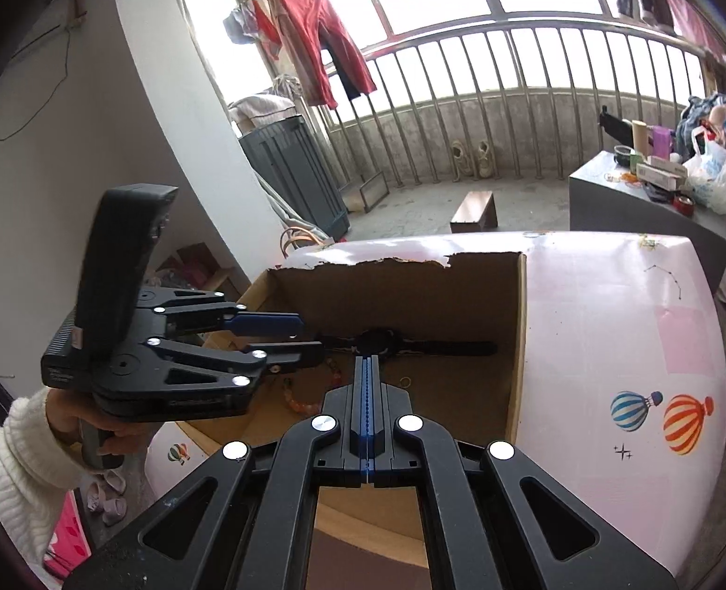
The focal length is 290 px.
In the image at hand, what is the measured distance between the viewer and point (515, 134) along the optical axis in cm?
140.4

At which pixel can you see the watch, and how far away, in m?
(379, 341), 0.324 m

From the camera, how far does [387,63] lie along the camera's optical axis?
1.430m

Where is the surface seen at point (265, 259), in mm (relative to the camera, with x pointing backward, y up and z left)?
(-1186, 154, 420)

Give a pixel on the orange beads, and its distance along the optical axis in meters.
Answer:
(299, 401), 0.311 meters

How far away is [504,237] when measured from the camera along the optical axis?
0.393 m

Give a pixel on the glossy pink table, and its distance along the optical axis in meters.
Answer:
(596, 316), 0.233 meters

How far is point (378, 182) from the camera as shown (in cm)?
197.8

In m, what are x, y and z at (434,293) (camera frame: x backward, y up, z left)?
(-0.266, 0.001, -0.067)

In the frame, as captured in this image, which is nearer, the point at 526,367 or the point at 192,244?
the point at 526,367

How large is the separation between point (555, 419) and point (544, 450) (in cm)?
3.0

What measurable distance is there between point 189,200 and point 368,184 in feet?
4.124

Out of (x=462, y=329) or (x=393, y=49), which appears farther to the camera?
(x=393, y=49)

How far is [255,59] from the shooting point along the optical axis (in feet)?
5.267

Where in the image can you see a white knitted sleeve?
(16, 456)

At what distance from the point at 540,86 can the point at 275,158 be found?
155.9cm

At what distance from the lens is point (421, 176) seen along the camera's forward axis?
197.4 cm

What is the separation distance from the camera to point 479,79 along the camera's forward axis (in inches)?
49.74

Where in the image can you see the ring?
(404,380)

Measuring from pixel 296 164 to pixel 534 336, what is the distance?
4.649 feet

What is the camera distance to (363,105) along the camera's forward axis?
1.746 meters

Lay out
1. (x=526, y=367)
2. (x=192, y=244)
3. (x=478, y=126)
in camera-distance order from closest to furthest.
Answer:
(x=526, y=367) → (x=192, y=244) → (x=478, y=126)
